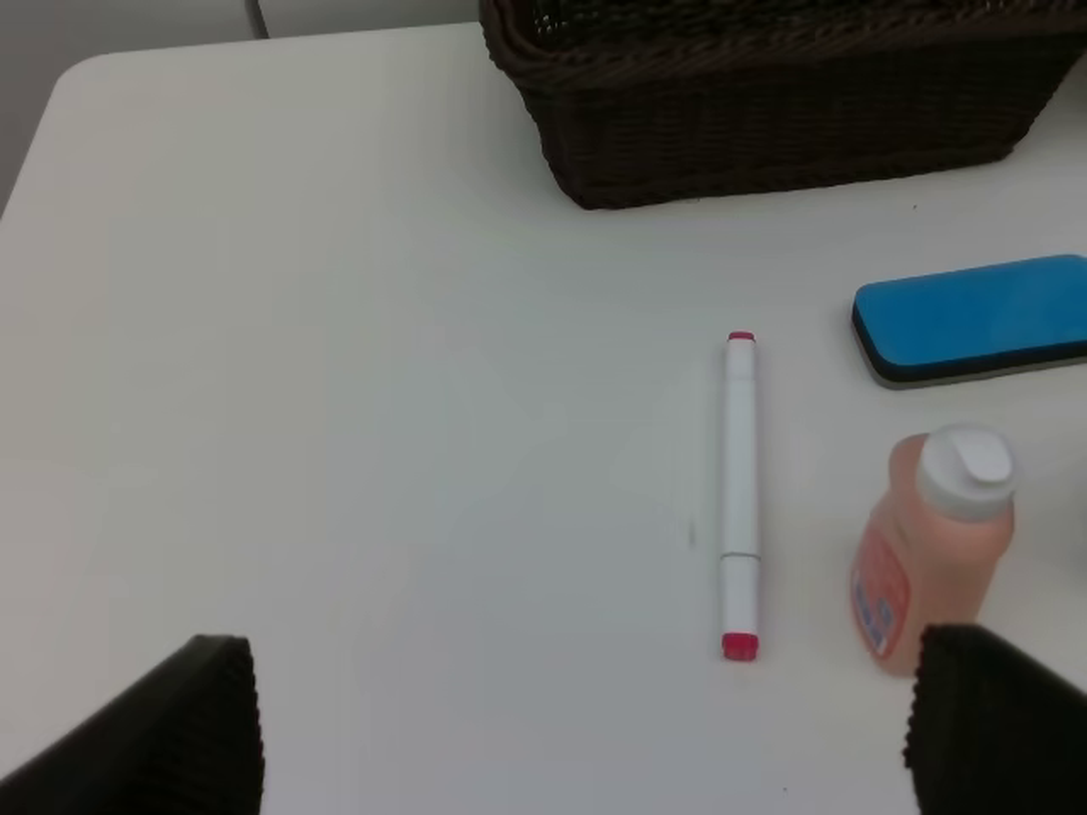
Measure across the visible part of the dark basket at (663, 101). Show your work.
Real size ~ 24.8 cm
Opposite edges: (527, 104), (1043, 104)
Size in pixels = 1043 - 527 = 516 px
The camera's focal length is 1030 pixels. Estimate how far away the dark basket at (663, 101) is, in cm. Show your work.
Depth = focal length * real size / size in pixels = 1030 * 24.8 / 516 = 49.5 cm
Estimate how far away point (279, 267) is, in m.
0.52
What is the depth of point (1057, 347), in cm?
44.5
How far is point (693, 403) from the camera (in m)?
0.45
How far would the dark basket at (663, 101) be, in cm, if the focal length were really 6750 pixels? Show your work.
Depth = focal length * real size / size in pixels = 6750 * 24.8 / 516 = 324.4 cm
